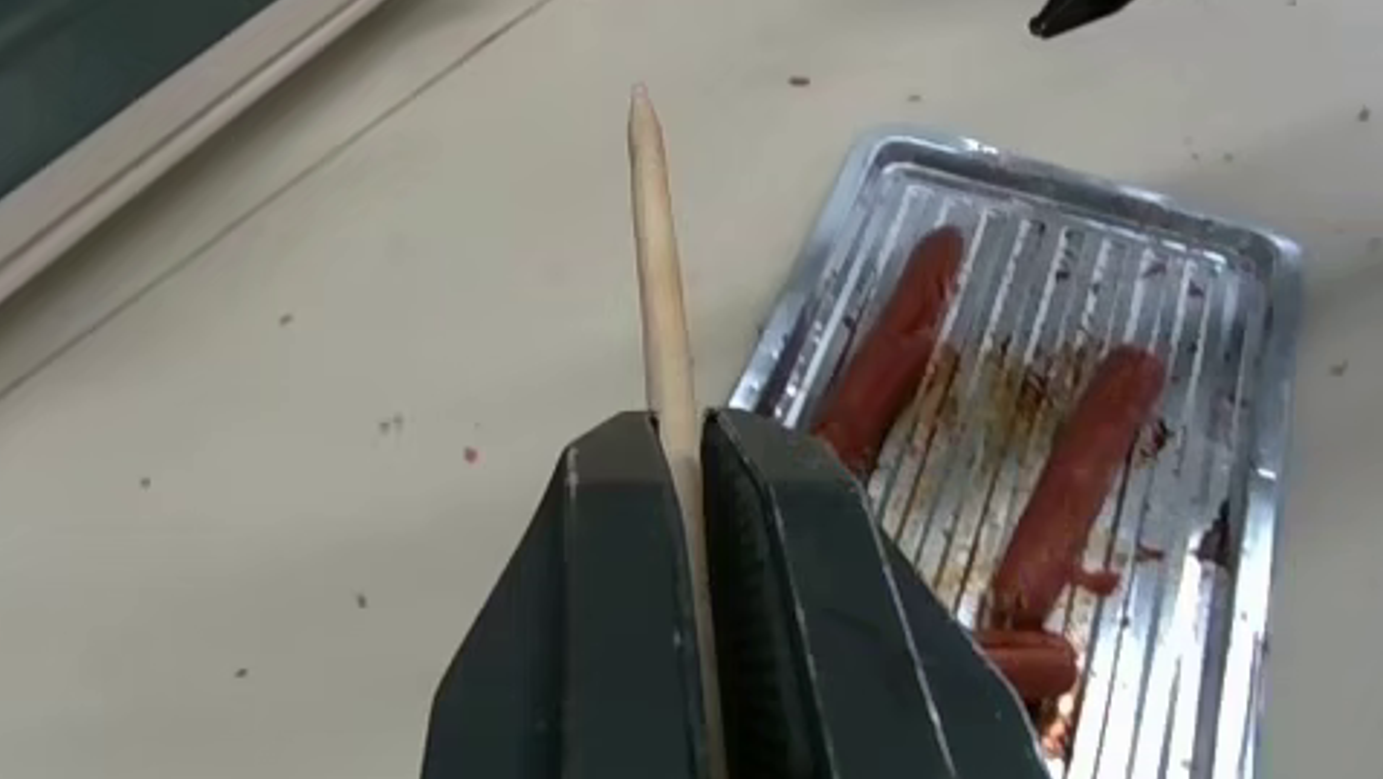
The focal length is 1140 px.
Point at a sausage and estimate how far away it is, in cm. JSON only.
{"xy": [1095, 441], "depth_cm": 29.1}
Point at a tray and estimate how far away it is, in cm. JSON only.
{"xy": [1080, 262], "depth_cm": 35.0}
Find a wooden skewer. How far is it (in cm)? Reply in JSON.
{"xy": [655, 244], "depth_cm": 13.5}
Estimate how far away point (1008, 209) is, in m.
0.367
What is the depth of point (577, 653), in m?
0.065
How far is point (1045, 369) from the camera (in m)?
0.323
